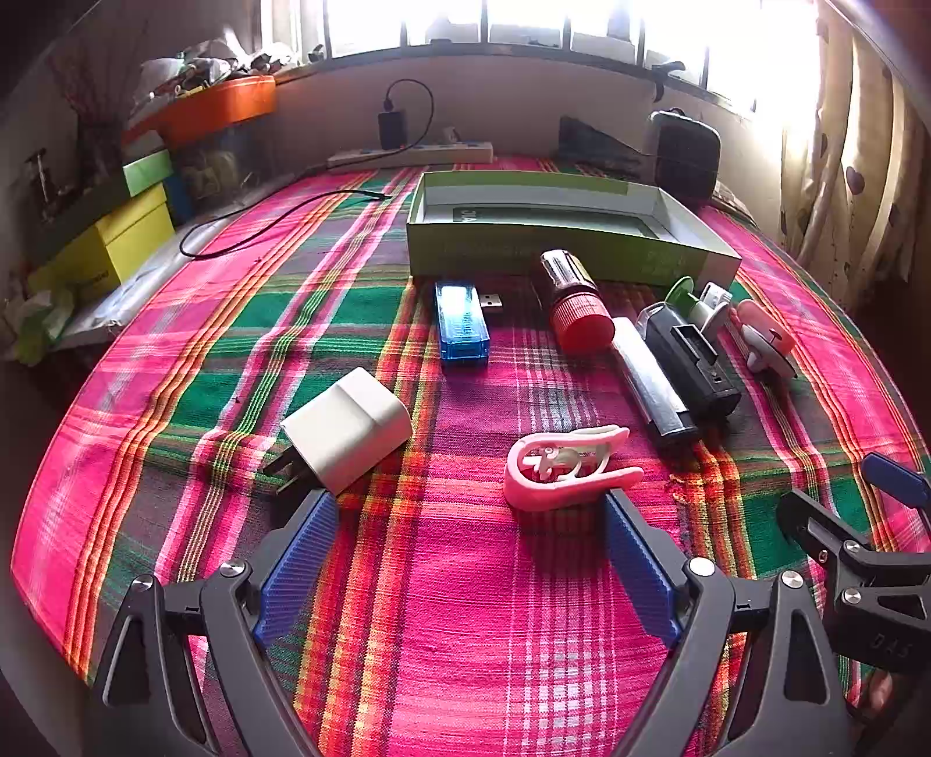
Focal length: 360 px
Q: Someone named the side of the white charger at column 349, row 431 that the red-capped bottle at column 574, row 303 is on and got it wrong. Which side did they name, left or right?
A. left B. right
A: A
Q: If the camera focused exactly on the pink clip at column 568, row 469, would the power strip at column 411, row 156 be blurred because it lies behind the focus or in front of the focus?
A. behind the focus B. in front of the focus
A: A
Q: If the image were mirrored left-to-right, which side would the pink clip at column 568, row 469 be on relative to the power strip at column 411, row 156, right or left?
A. left B. right
A: A
Q: To push the white charger at column 349, row 431 away from the silver lighter at column 652, row 388, should I put my hand on the left or right side of the white charger at column 349, row 431, as seen from the camera?
A. right B. left
A: A
Q: Consider two claims. First: the silver lighter at column 652, row 388 is farther from the lens than the power strip at column 411, row 156. Second: the power strip at column 411, row 156 is farther from the lens than the silver lighter at column 652, row 388. Which one is wrong, the second claim or the first claim?
A. the second claim B. the first claim
A: B
Q: When pixel columns are numbered from the right, which object has the smaller column index, the pink clip at column 568, row 469 or the power strip at column 411, row 156?
A. the power strip B. the pink clip
A: B
